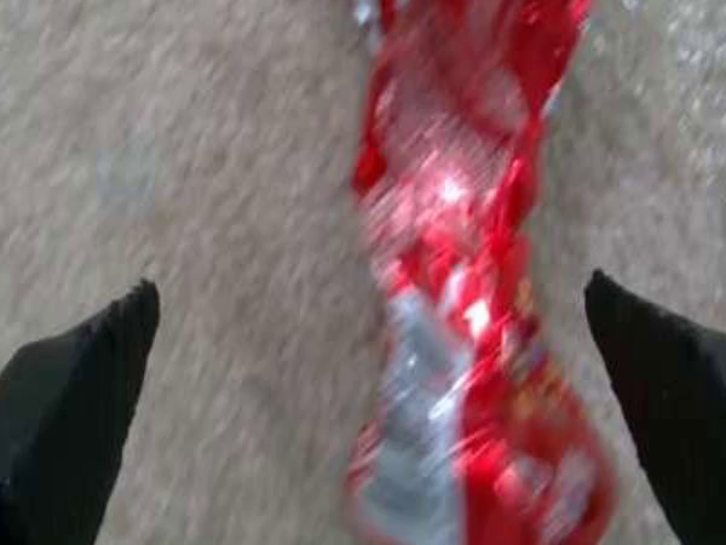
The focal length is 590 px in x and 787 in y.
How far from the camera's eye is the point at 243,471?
13.2cm

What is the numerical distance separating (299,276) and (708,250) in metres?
0.09

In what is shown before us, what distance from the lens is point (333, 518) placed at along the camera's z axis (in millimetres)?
134

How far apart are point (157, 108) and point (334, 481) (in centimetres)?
7.5

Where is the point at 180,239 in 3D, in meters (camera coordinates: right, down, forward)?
(-0.041, -0.006, 0.131)

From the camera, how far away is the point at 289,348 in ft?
0.43

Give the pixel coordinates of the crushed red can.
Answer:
(476, 277)

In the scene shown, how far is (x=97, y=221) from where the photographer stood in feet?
0.43

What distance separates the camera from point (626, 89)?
0.14 metres

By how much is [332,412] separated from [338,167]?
4.1cm

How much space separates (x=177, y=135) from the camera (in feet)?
0.43

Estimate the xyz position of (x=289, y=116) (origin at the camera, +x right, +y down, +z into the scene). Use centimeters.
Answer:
(-1.7, -2.6, 13.2)

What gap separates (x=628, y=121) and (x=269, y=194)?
0.268ft

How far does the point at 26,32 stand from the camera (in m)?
0.13

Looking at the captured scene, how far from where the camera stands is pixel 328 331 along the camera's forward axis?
13.3 centimetres
